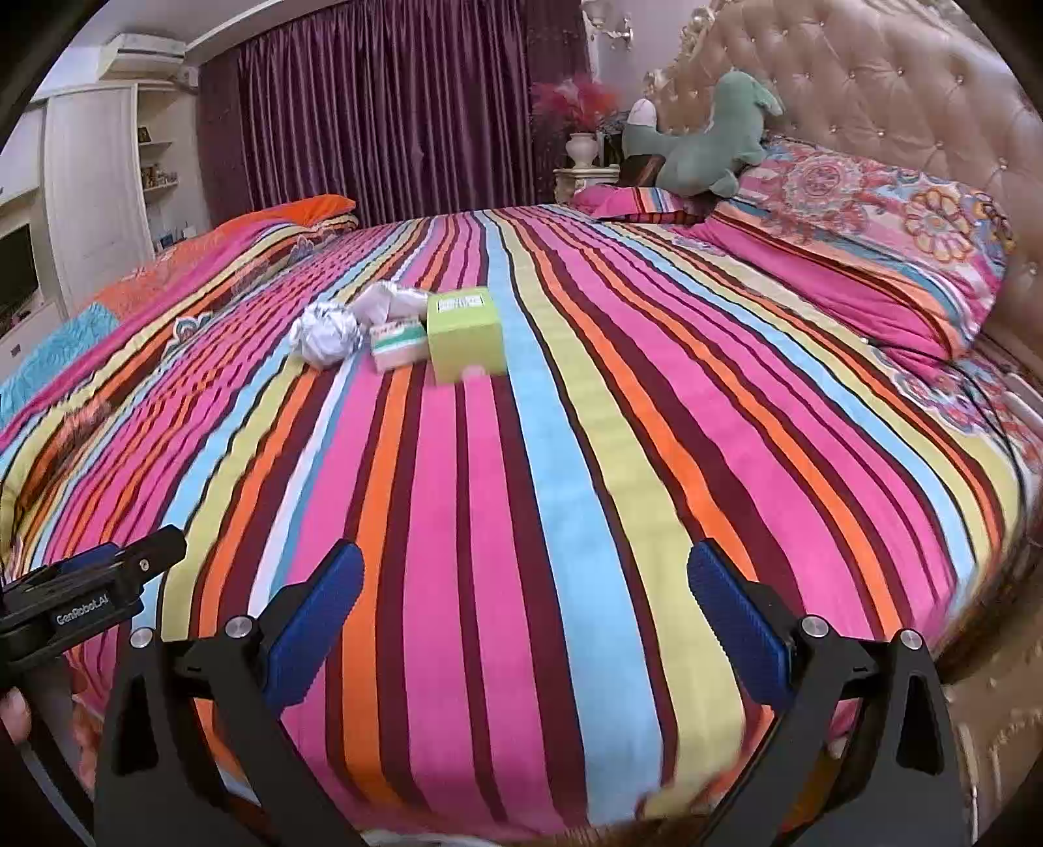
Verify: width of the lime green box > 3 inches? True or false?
false

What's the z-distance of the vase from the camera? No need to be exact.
About 67 inches.

